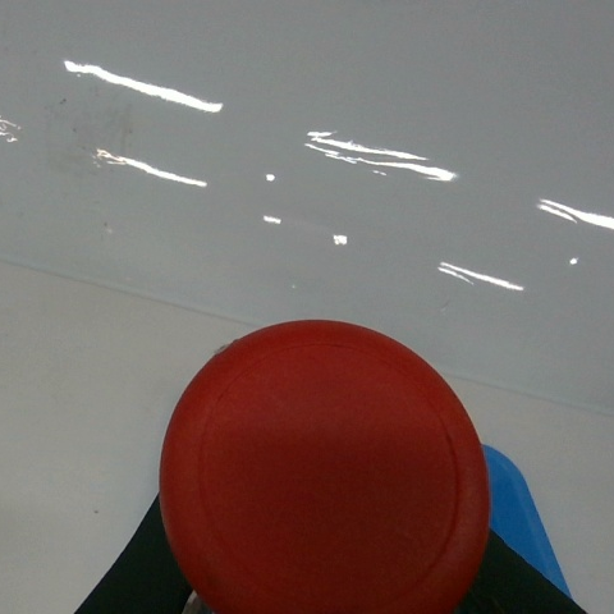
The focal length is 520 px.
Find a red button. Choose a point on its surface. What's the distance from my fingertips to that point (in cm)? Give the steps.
Where the fingertips would meet: pixel (286, 431), depth ≈ 10.0 cm
Red button: pixel (325, 482), depth ≈ 6.3 cm
Forward = object depth - fingertip depth = 6.3 - 10.0 = -3.7 cm
Right of the fingertips ≈ 0.2 cm
Down from the fingertips ≈ -0.2 cm
Straight-line distance = √(forward² + right² + down²) = √((-3.7)² + 0.2² + (-0.2)²) = 3.7 cm
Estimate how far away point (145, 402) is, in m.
0.416
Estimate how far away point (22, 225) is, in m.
0.499
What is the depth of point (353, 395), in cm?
6.5
